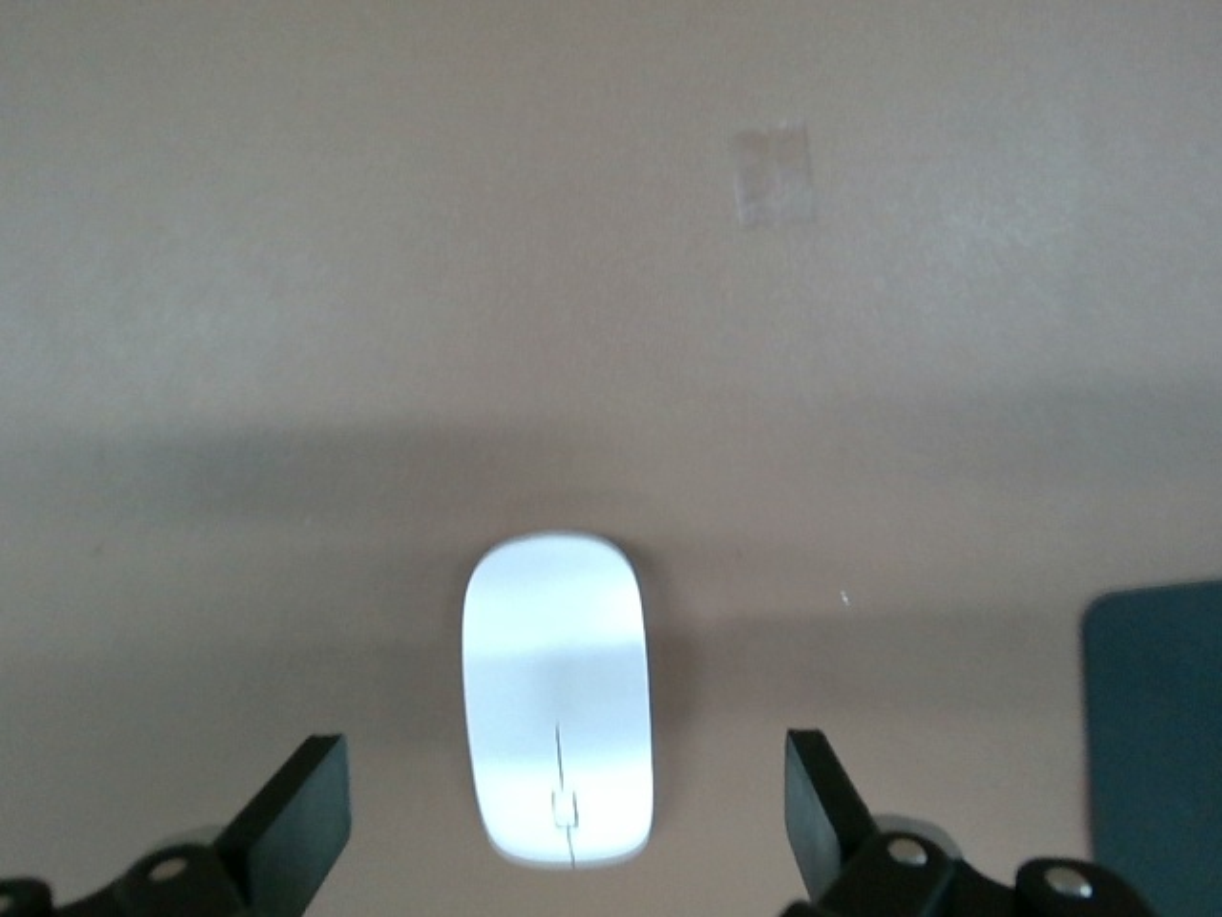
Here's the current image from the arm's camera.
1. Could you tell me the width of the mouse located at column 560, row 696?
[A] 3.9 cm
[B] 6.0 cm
B
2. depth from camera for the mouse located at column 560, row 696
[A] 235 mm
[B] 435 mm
A
